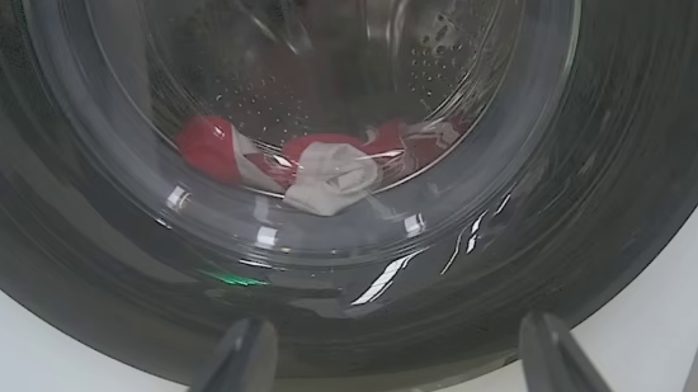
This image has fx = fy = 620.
Give me the depth of the surface at column 428, row 362. (in cm) Roughly is fine. Digits only.
40
Which object, the surface at column 670, row 258 or the surface at column 654, row 33, has more distance to the camera?
surface at column 670, row 258
Is the separation between the surface at column 477, row 367 and the camera under 25 cm? Reply YES or NO.
NO
Find the depth of the surface at column 400, row 283. (in cm) Roughly is fine. Digits only.
39
What distance is the surface at column 471, row 359 from the camera at (cm)? Roughly is fine. Digits only.
40
